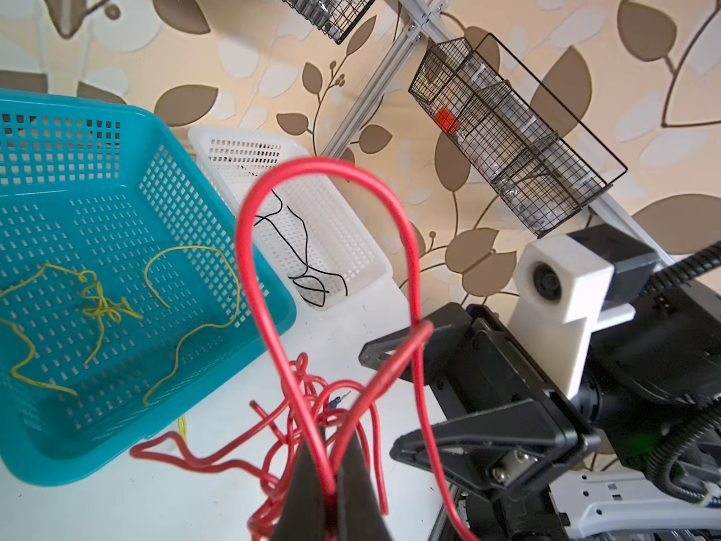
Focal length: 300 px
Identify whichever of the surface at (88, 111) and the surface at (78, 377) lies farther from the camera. the surface at (88, 111)
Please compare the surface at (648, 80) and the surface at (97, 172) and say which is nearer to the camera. the surface at (97, 172)
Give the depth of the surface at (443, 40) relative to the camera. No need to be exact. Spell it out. six hundred seventy-three millimetres
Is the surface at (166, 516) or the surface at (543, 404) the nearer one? the surface at (543, 404)
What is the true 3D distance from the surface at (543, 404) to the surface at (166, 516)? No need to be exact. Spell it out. three hundred thirty millimetres
